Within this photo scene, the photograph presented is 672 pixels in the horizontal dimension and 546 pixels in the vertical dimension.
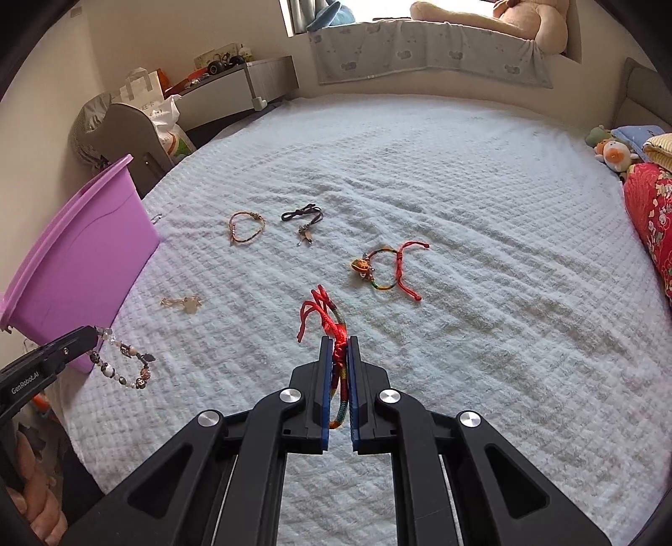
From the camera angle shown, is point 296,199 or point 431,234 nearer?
point 431,234

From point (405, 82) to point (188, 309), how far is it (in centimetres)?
124.8

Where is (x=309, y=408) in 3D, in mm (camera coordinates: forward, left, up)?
(72, 9, -37)

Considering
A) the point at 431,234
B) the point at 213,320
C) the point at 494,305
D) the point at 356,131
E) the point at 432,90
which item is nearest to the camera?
the point at 494,305

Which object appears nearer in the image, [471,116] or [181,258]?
[181,258]

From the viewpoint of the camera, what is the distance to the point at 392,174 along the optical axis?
1.392 feet

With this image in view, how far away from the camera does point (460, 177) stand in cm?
39.5

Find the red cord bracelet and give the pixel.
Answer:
(331,323)

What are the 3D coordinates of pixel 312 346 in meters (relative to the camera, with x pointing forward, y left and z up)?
(0.241, 0.023, -0.057)

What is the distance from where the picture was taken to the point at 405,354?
221 millimetres

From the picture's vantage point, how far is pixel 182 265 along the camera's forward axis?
0.354 metres

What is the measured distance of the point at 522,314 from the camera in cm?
22.2

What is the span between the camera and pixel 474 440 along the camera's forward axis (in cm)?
5.2

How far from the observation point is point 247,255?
337 mm

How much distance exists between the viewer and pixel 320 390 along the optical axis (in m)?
0.080

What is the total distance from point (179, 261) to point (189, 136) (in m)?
0.950

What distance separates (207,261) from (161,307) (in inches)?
3.88

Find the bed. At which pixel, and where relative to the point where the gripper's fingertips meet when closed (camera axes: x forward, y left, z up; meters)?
(462, 251), offset (0.159, -0.152, 0.080)

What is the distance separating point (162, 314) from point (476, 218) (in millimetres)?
462
